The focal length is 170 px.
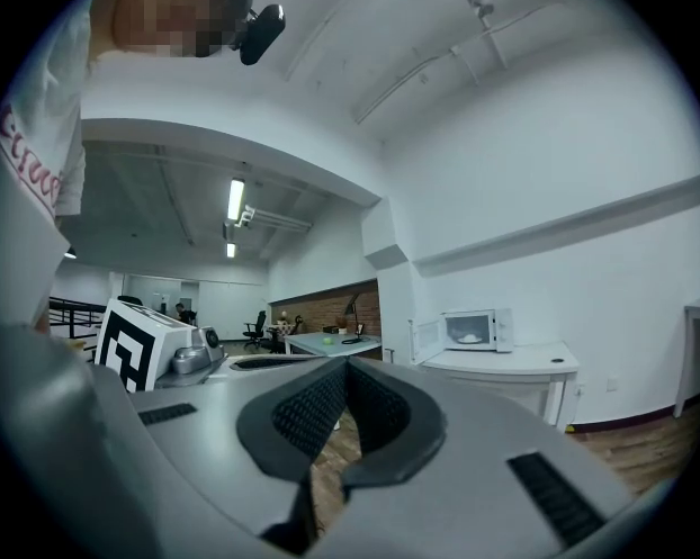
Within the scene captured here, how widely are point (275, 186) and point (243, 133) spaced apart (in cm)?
222.0

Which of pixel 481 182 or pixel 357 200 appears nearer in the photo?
pixel 481 182

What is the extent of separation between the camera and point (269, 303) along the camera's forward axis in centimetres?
577.3

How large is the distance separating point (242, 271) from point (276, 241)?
221.5 cm

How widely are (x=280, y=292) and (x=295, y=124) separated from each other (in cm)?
434.4

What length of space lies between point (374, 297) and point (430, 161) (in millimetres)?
1636

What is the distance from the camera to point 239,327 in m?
5.307

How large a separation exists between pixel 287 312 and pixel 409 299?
3.956 meters

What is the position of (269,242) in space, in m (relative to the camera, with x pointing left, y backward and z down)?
(2.436, -4.805, -1.117)

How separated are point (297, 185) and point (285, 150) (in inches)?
71.60

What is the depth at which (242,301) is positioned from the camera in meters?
5.548

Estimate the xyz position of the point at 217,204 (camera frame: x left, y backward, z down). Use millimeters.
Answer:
(3019, -3112, -1702)

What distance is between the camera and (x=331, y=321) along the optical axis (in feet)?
9.251

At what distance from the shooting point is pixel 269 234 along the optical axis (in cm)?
452.4

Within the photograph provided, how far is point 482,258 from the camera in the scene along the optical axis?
114.4 centimetres

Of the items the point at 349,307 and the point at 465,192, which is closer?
the point at 465,192

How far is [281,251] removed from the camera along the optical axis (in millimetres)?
5066

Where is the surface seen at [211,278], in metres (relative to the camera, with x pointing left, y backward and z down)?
(4.932, -5.076, -0.017)

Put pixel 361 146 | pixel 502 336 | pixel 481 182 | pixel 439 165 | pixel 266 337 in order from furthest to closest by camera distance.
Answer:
1. pixel 266 337
2. pixel 361 146
3. pixel 439 165
4. pixel 481 182
5. pixel 502 336

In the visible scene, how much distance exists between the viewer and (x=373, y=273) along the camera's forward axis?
1.962m

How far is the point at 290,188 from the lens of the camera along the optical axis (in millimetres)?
2658

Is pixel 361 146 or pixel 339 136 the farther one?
pixel 361 146

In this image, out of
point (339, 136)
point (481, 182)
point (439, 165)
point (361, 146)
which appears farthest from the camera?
point (361, 146)
